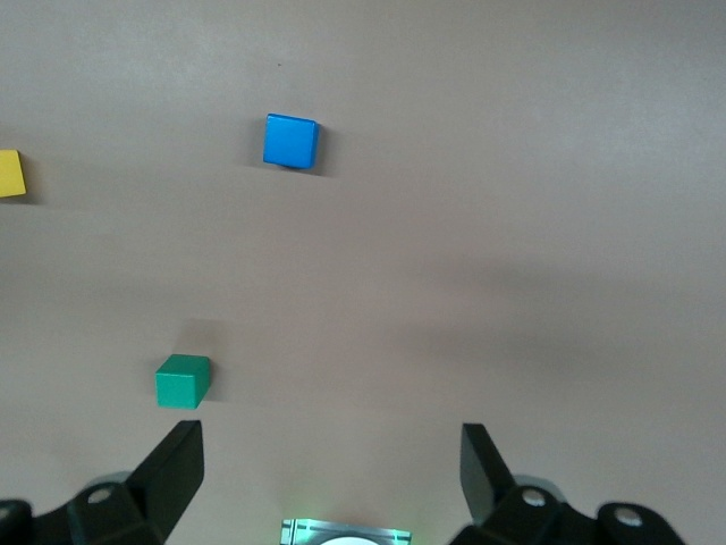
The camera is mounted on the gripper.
> Could you work out the distance between the spot at pixel x=557, y=405 and the spot at pixel x=439, y=492? [meters]
Approx. 0.215 m.
> Is the spot at pixel x=557, y=405 nearer to the point the photo was taken from than the spot at pixel x=610, y=35? Reply YES or NO.
NO.
> So how far is the spot at pixel x=542, y=140 from the spot at pixel x=610, y=35? [meters]
Approx. 0.127 m.
> Depth-wise, how much farther is the spot at pixel x=439, y=492 than the spot at pixel x=431, y=23? [meters]
Approx. 0.178 m.
